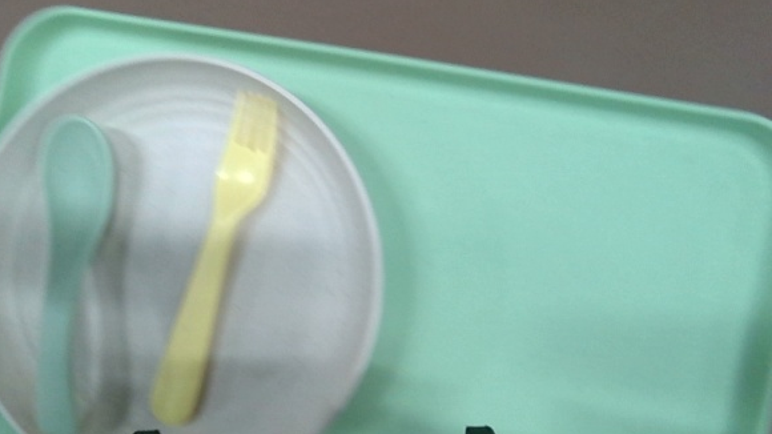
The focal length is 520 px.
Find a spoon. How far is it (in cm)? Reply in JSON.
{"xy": [77, 169], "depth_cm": 23.6}
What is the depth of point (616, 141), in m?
0.229
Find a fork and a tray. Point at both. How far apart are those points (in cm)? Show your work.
Fork: at (244, 171), depth ~ 23.3 cm
Tray: at (578, 233), depth ~ 22.9 cm
Offset in the image plane ~ 15.2 cm
Depth offset = 23.3 - 22.9 = 0.4 cm
Straight-line distance = sqrt(offset in the image plane**2 + depth offset**2) = sqrt(15.2**2 + 0.4**2) = 15.2 cm
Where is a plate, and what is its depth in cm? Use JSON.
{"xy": [294, 340], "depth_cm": 23.9}
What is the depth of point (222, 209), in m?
0.235
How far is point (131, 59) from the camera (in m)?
0.226
